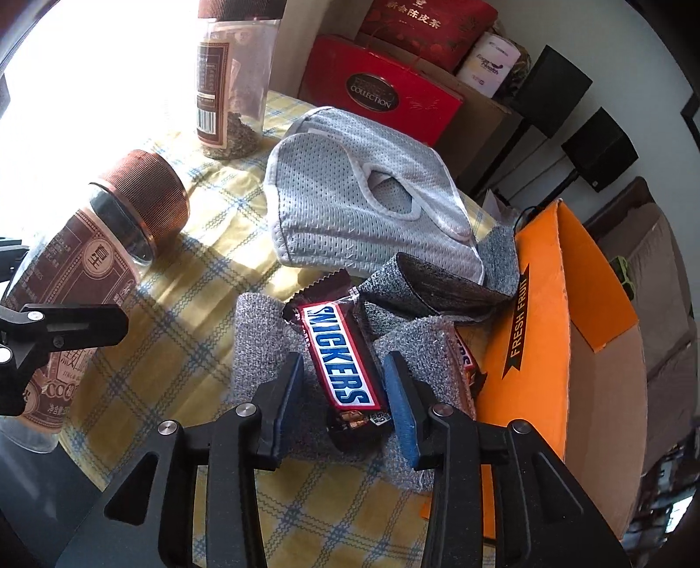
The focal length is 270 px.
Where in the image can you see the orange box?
(564,331)

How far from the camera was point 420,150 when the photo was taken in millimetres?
258

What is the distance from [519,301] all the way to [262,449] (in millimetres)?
191

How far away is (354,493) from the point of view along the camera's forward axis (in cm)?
11.8

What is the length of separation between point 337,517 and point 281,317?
117 mm

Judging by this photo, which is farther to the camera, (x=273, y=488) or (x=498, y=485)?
(x=273, y=488)

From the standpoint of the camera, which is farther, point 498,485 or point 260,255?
point 260,255

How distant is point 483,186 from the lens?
2.386ft

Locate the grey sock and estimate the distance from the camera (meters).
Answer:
(258,336), 0.125 meters

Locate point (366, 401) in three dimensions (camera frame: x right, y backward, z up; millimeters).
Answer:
(10, -106, -47)

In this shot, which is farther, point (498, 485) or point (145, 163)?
point (145, 163)

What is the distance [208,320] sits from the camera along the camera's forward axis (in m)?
0.137

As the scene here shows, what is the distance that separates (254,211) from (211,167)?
0.065 metres

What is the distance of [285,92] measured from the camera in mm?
383

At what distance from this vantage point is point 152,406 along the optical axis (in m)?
0.105

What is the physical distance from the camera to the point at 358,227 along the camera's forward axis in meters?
0.163

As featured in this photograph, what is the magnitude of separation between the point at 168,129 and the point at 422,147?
0.278 metres

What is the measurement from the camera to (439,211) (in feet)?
0.714

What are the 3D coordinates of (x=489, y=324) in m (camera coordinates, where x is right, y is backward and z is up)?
(0.125, -0.205, -0.029)
